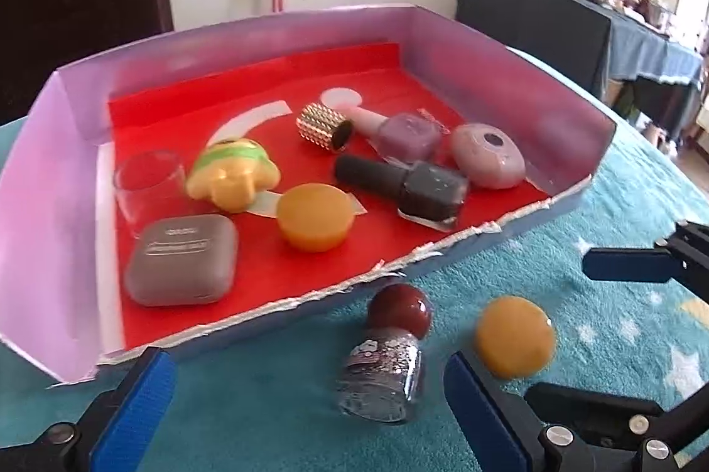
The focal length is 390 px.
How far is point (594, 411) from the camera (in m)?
0.092
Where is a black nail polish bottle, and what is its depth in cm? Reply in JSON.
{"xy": [404, 184], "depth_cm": 19.2}
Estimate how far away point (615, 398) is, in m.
0.089
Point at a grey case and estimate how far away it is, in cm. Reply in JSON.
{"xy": [181, 260], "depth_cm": 15.5}
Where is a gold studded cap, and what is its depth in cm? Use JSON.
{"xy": [323, 128], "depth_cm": 22.9}
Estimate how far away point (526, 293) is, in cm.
16.9
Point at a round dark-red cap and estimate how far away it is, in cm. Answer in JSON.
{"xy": [399, 308], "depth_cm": 14.2}
